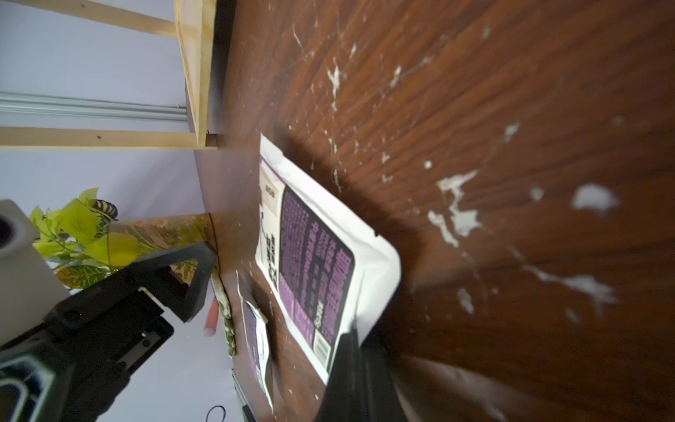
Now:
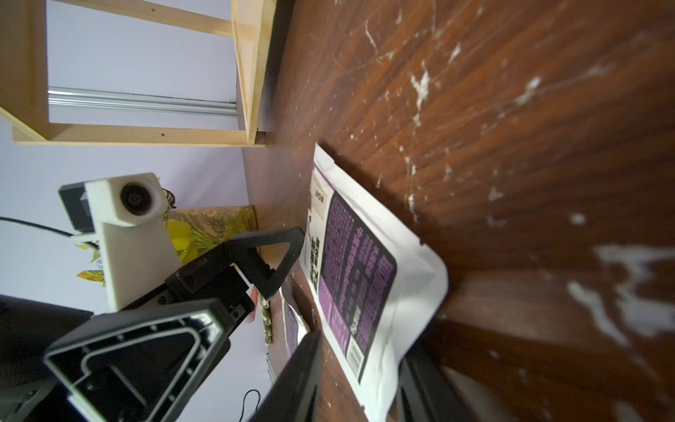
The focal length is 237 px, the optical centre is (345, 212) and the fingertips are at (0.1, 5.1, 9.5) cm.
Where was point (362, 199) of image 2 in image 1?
[312, 190]
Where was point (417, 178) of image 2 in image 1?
[338, 155]
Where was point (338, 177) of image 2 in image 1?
[288, 170]
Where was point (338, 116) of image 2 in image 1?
[278, 110]
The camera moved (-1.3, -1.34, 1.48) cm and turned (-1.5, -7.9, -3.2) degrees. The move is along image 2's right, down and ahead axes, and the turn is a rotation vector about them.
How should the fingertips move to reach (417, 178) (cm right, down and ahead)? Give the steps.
Match in image 1: (338, 155)
Lens distortion: small
Without the rotation = (338, 155) rotated by (1.5, 7.9, 3.2) degrees = (374, 149)
Parallax in x = 374 - 417 = -43 px
Pixels from centre = 374 - 345 = 29 px
Depth = (focal length × move right - pixels from centre × move ahead) / parallax = (237 × (-1.3) - 29 × 1.48) / (-43) = (-308.1 - 42.92) / (-43) = -351.02 / (-43) = 8.2 cm
Right of the camera = (x - centre x) × depth / focal length = (417 - 345) × 8.2 / 237 = 2.5 cm
Down from the camera = (y - centre y) × depth / focal length = (178 - 212) × 8.2 / 237 = -1.2 cm
From the fingertips = (right, down, depth) - fingertips = (2.5, -1.2, 8.2) - (0.1, 5.1, 9.5) = (2.4, -6.3, -1.3) cm
Is that point where the fingertips would close? no
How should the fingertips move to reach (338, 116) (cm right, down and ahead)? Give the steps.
Match in image 1: (278, 110)
Lens distortion: small
Without the rotation = (278, 110) rotated by (1.5, 7.9, 3.2) degrees = (317, 103)
Parallax in x = 317 - 338 = -21 px
Pixels from centre = 317 - 345 = -28 px
Depth = (focal length × move right - pixels from centre × move ahead) / parallax = (237 × (-1.3) - (-28) × 1.48) / (-21) = (-308.1 - (-41.44)) / (-21) = -266.66 / (-21) = 12.7 cm
Right of the camera ≈ -0.4 cm
Down from the camera ≈ -4.8 cm
From the fingertips = (right, down, depth) - fingertips = (-0.4, -4.8, 12.7) - (0.1, 5.1, 9.5) = (-0.5, -9.9, 3.2) cm
Is that point where the fingertips would close? no
